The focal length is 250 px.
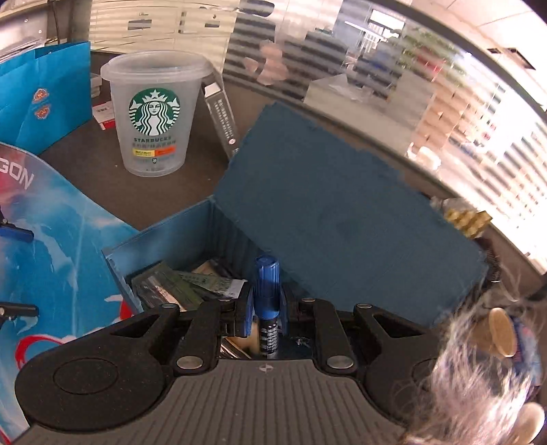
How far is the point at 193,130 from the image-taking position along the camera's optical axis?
0.475m

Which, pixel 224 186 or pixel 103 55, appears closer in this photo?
pixel 224 186

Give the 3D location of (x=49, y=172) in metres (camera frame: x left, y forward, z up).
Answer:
(0.335, 0.289, 0.087)

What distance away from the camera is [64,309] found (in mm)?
202

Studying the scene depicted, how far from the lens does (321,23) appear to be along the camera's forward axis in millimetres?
277

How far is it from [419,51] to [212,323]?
38.7 centimetres

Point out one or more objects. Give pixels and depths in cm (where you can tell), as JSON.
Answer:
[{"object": "blue paper bag", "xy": [44, 92]}, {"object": "blue-capped marker", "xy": [267, 291], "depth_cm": 11.6}, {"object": "open box", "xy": [157, 240], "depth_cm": 20.2}]

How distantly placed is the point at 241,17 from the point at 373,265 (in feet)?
1.384

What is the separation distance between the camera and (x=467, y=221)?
294 mm

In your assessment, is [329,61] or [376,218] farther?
[329,61]

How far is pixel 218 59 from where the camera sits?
382mm

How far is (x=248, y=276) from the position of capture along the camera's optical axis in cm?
23.8

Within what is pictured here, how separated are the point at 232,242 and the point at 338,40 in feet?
1.043

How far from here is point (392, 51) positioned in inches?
10.08

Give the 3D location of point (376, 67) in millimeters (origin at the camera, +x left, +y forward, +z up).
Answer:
(-159, 282, 226)

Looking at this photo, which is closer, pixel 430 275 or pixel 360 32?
pixel 430 275

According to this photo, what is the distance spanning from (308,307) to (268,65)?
1.284 feet

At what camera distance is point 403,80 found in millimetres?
274
